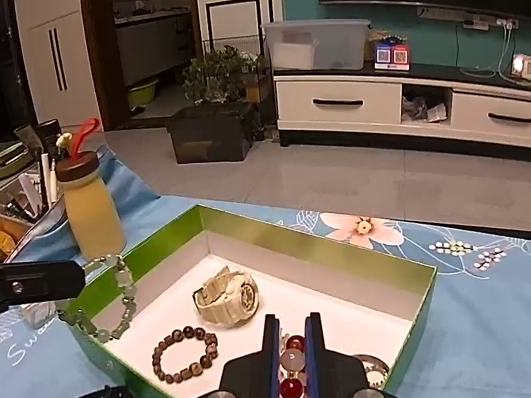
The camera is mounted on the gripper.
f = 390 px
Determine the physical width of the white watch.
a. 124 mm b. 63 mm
b.
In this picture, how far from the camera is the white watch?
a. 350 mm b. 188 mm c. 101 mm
a.
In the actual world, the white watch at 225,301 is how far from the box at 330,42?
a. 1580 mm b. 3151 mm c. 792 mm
a.
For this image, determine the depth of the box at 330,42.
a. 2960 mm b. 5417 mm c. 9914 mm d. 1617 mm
d.
